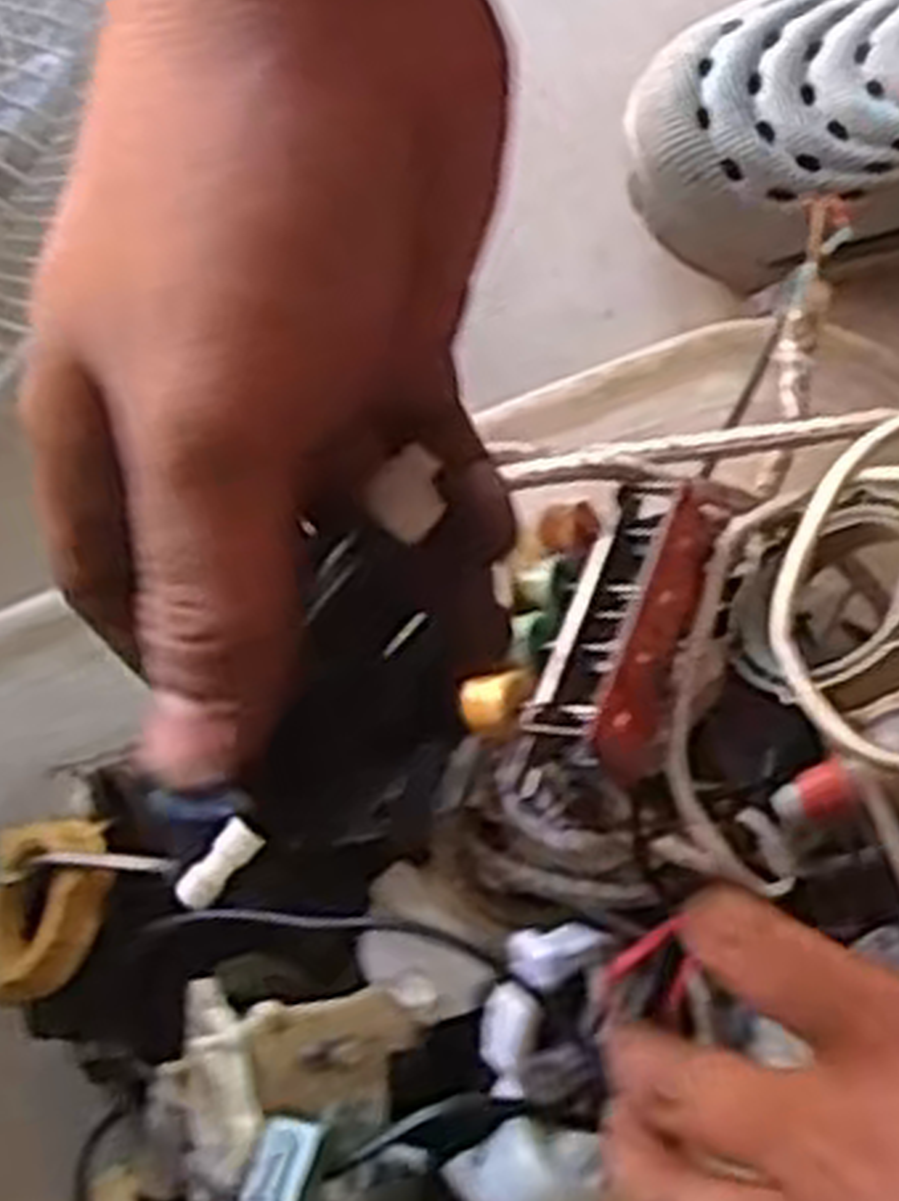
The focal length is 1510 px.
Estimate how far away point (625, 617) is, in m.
0.36
